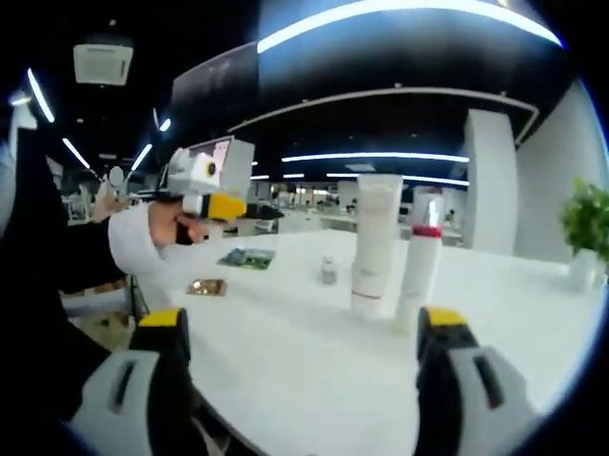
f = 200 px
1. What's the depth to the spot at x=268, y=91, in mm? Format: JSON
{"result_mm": 2854}
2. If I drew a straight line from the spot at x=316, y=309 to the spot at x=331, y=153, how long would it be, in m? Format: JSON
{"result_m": 4.982}
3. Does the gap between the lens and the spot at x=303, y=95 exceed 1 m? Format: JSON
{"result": true}
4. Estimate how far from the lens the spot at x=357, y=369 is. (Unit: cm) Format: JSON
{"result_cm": 14.4}
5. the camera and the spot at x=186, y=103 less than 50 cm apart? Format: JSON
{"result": false}
